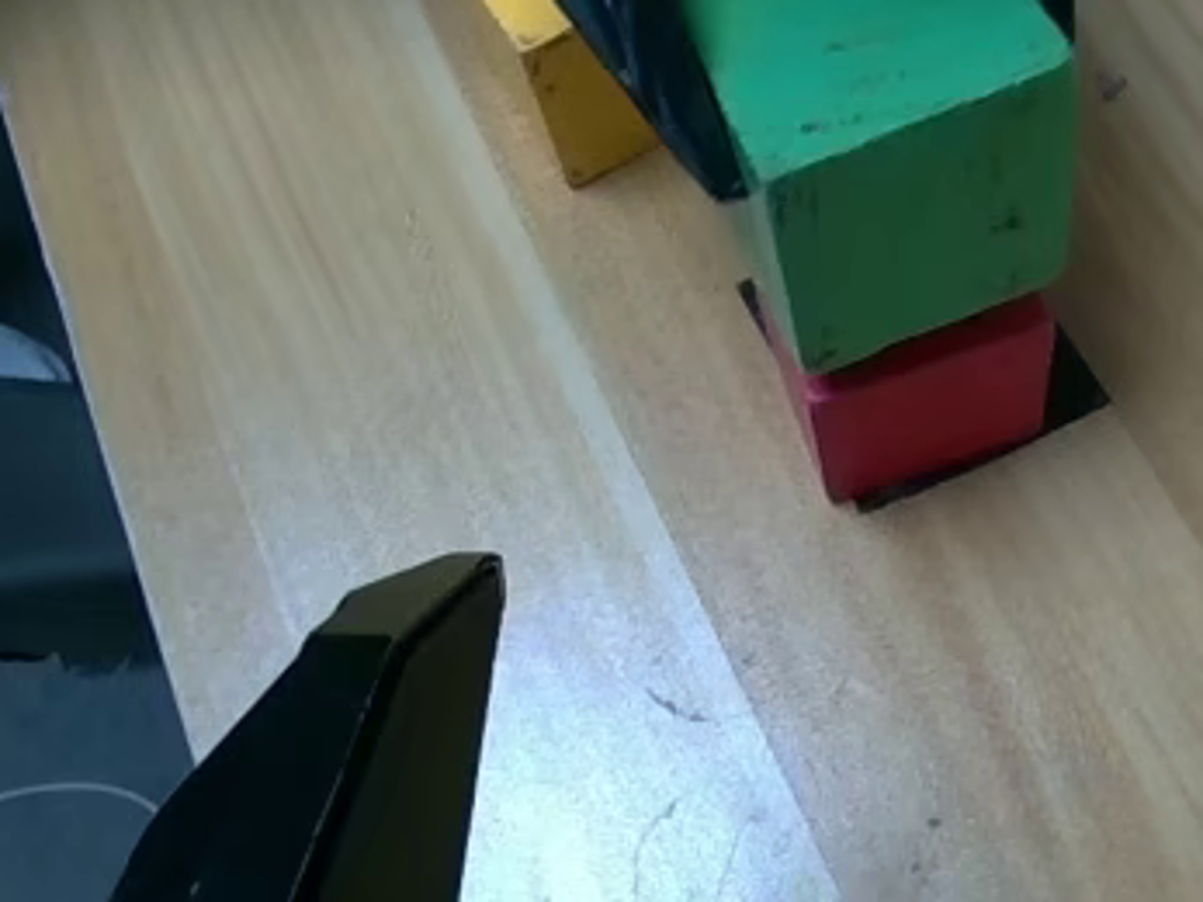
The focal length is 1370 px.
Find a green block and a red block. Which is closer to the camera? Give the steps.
Green block: at (899, 88), depth ≈ 17.1 cm
Red block: at (951, 393), depth ≈ 22.2 cm
Depths: 17.1 < 22.2
Closer to the camera: green block
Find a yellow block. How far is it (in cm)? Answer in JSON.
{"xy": [598, 126], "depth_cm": 26.8}
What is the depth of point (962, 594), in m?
0.239
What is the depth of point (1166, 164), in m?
0.267
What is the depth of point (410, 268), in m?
0.278
